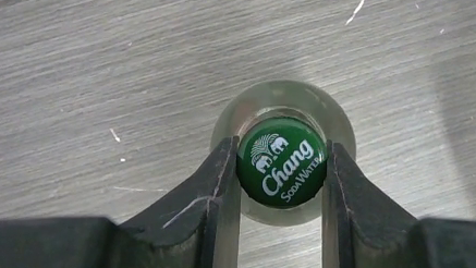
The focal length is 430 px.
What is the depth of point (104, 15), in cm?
29.2
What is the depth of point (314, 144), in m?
0.123
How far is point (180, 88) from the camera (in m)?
0.292
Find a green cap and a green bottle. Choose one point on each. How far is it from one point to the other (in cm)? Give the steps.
Green cap: pixel (281, 154), depth ≈ 12.2 cm
Green bottle: pixel (283, 121), depth ≈ 12.4 cm
Gap in the image plane ≈ 0.9 cm
Depth gap = 12.4 − 12.2 = 0.2 cm
Straight-line distance = √(gap in the image plane² + depth gap²) = √(0.9² + 0.2²) = 0.9 cm
